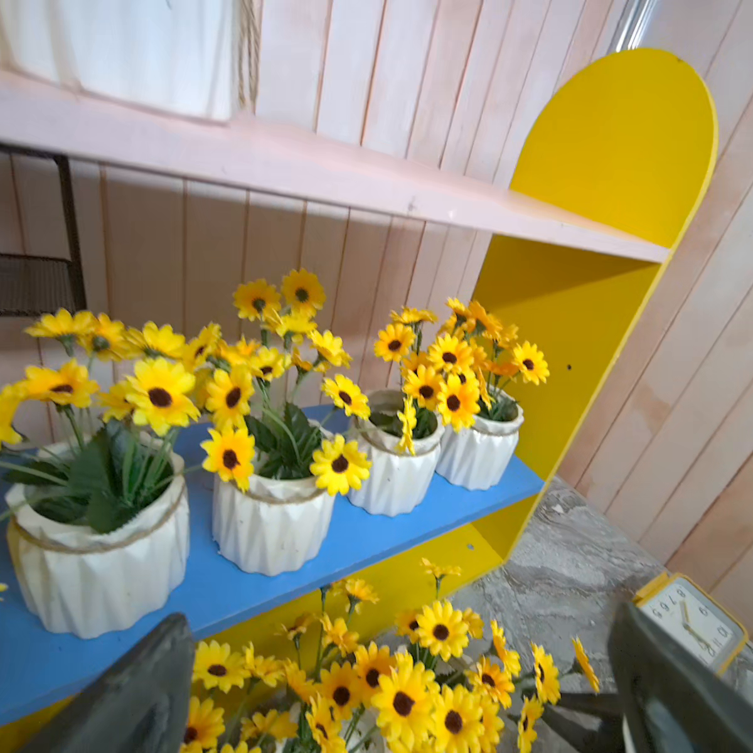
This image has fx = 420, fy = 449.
how far to the sunflower pot located at x=95, y=582 from the fingertips
No need to be exact.

22 cm

From the wrist cam's point of view, where is the blue board located at x=37, y=665 relative to the gripper's aim, horizontally and vertically? No need to be exact.

20 cm left / 14 cm down

What's the along-axis gap between the gripper tips and the blue board located at x=37, y=665? No need to be exact.

8 cm

